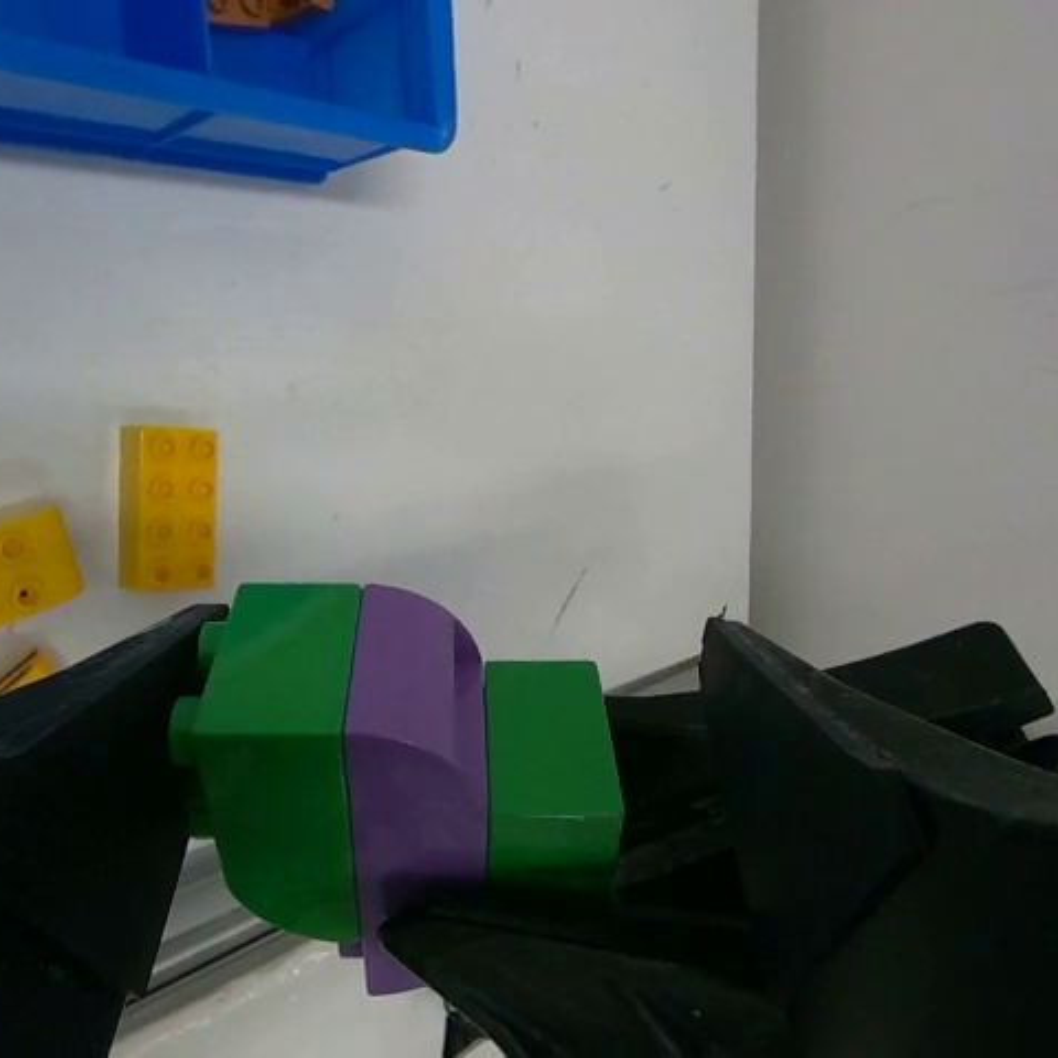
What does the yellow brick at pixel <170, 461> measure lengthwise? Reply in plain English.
My estimate is 0.062 m.
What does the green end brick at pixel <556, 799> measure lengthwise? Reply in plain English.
My estimate is 0.035 m.
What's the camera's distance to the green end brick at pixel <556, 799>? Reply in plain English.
The green end brick at pixel <556, 799> sits about 0.123 m away.
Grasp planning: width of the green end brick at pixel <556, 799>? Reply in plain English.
It measures about 0.019 m.
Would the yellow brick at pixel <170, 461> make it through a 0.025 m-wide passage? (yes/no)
No.
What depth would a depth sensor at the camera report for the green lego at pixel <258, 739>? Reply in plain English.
The depth is 0.112 m.
